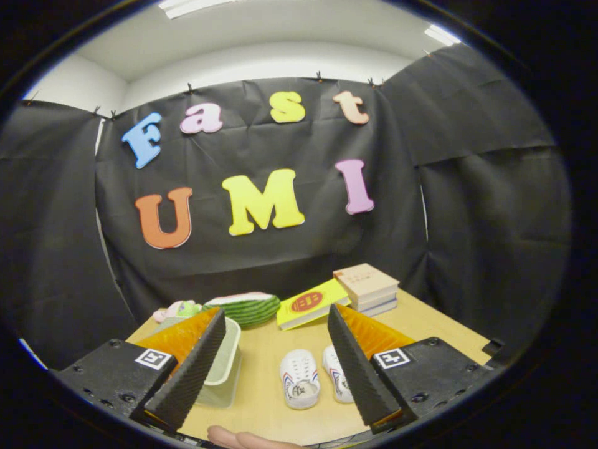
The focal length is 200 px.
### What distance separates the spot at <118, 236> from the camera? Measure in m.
0.756

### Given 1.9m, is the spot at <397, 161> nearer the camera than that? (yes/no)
yes

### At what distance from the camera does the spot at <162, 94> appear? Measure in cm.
83.3

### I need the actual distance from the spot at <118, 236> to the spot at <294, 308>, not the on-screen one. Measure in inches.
39.7

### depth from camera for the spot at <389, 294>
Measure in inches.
23.9

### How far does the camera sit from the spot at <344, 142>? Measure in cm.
98.9

